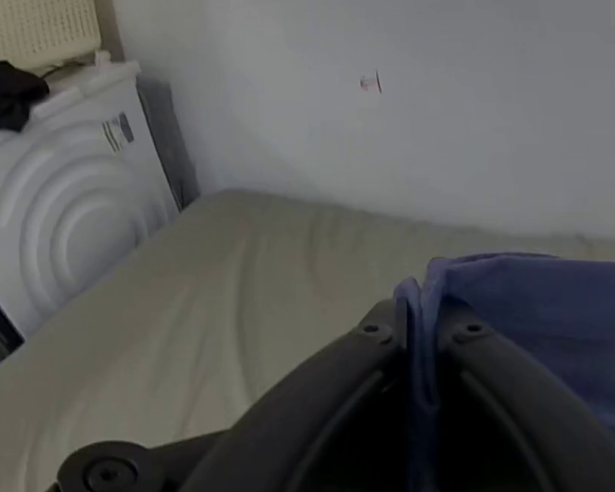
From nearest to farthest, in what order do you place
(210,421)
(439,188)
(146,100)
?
(210,421)
(439,188)
(146,100)

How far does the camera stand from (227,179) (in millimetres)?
1231

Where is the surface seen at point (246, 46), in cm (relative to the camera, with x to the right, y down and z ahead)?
(-15.3, -43.6, 89.9)

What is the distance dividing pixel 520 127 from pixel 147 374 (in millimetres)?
750

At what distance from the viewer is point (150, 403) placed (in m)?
0.595

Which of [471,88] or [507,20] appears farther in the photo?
[471,88]

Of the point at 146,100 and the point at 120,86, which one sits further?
the point at 146,100

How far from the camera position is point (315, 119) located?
92.5 centimetres

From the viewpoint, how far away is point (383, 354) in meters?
0.091

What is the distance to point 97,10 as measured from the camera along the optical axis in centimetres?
112.6

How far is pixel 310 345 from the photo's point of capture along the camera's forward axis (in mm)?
617

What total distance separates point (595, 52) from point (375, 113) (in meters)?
0.447

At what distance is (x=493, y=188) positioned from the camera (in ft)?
2.609

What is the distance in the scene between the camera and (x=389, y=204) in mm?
965

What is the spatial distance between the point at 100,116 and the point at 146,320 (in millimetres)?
518

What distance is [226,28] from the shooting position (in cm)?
89.7

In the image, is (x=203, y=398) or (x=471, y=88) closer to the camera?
(x=203, y=398)

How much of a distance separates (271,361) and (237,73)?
0.671 metres

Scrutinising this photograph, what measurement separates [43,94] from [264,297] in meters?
0.659

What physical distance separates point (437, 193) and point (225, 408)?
1.948 ft

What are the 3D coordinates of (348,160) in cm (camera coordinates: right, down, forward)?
(9.1, -19.0, 94.8)

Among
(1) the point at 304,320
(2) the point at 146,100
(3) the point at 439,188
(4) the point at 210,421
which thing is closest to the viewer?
(4) the point at 210,421

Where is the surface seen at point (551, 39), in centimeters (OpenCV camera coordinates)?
(39.0, -32.3, 55.5)
